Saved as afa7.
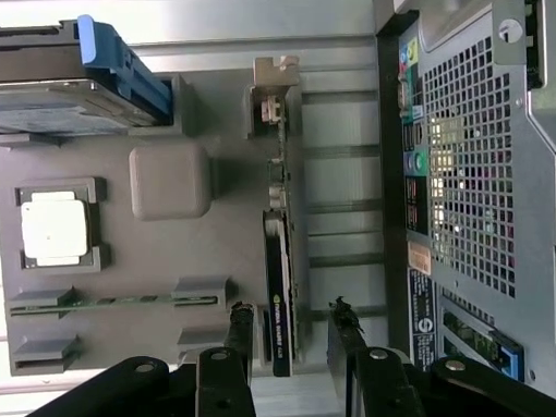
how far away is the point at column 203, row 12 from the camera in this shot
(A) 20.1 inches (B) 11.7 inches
B
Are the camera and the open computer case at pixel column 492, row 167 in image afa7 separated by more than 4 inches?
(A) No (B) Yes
B
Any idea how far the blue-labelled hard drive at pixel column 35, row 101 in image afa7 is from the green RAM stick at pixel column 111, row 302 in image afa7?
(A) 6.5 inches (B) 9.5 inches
A
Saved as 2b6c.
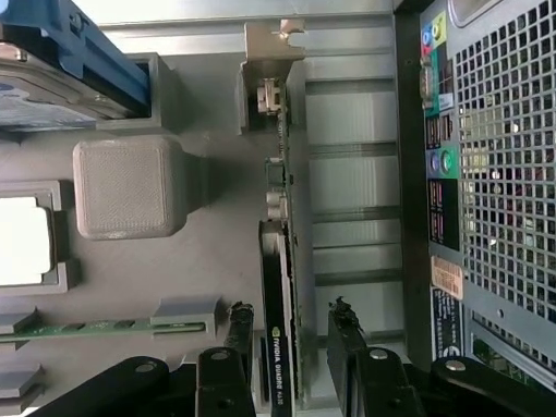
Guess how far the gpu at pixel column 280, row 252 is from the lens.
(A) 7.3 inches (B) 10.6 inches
A
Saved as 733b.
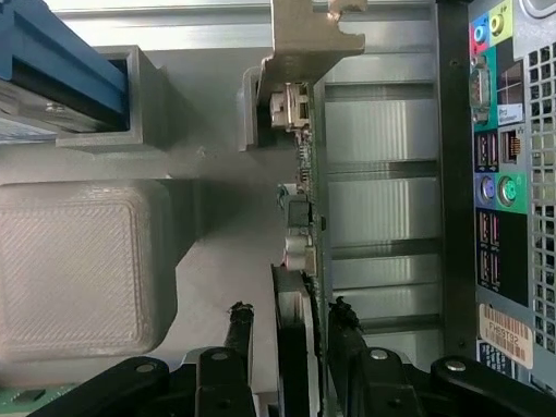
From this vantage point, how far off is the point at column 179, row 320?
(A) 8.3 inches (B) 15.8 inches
A
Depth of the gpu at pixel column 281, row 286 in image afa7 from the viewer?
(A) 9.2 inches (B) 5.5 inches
A
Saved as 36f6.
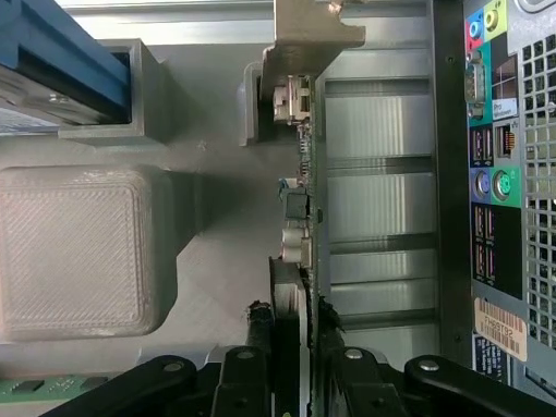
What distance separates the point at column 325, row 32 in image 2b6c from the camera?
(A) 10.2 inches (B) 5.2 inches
A
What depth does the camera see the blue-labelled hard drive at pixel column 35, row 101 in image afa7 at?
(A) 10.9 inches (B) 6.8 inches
B
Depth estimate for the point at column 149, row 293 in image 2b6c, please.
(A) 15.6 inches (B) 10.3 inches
B
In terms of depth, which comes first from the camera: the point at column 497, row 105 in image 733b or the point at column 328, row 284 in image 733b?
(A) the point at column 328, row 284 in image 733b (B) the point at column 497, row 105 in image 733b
B
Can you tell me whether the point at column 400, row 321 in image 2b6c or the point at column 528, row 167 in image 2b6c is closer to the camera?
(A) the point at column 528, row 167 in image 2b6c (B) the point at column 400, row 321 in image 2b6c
A
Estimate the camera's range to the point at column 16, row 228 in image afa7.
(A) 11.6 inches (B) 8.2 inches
A
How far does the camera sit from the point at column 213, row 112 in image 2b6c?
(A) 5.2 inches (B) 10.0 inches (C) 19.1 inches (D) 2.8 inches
B
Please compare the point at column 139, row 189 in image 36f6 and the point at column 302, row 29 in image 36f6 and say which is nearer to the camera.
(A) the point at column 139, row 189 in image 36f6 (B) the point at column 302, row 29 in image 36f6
A
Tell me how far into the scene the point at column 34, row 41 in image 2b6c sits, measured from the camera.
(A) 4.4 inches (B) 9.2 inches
A
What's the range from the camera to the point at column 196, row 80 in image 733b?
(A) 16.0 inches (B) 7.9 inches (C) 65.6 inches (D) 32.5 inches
B
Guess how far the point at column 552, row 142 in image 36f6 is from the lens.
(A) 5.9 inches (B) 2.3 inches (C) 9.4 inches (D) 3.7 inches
A
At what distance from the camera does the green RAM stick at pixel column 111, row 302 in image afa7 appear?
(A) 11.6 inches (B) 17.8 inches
A
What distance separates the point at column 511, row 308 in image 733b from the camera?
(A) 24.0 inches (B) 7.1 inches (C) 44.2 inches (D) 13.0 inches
B
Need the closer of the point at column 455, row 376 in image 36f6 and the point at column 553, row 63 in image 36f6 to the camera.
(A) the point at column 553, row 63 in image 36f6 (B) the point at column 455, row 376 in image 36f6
B
